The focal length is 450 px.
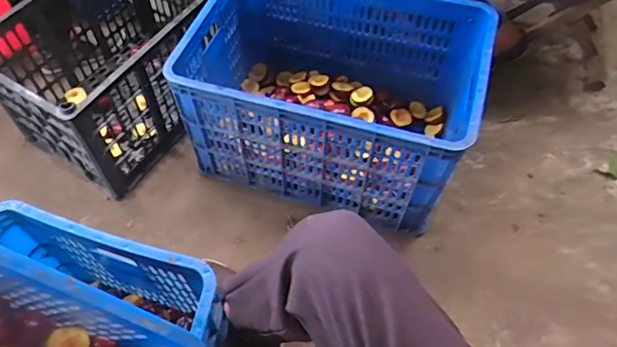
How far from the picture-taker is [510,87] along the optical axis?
1.162 metres

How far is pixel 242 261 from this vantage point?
38.35 inches

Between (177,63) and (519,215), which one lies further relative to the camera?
(519,215)

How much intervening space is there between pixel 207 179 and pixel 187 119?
22.2cm

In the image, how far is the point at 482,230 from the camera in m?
0.964

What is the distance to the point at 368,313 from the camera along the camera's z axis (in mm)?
436

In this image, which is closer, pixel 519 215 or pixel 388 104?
pixel 519 215

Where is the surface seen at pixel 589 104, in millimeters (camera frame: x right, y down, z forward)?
(655, -161, 1145)

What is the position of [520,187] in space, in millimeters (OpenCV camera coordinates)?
(457, 31, 1040)

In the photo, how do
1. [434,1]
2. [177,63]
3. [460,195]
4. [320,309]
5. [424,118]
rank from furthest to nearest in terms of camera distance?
1. [424,118]
2. [460,195]
3. [434,1]
4. [177,63]
5. [320,309]

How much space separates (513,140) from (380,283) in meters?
0.781

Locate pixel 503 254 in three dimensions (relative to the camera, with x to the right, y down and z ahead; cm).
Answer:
(37.9, 16.0, 93.0)

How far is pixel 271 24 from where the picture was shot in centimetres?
110.1

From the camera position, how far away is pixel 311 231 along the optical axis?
476mm

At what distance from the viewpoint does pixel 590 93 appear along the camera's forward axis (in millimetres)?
1157

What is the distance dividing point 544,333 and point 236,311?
552 mm

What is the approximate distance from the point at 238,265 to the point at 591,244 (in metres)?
0.705

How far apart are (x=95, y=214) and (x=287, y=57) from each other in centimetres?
62.9

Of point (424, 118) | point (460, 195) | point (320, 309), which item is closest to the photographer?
point (320, 309)

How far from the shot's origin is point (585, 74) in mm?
1180

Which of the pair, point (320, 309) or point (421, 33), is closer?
point (320, 309)

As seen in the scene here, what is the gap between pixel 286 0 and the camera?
101.6cm

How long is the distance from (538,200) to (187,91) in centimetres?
75.9
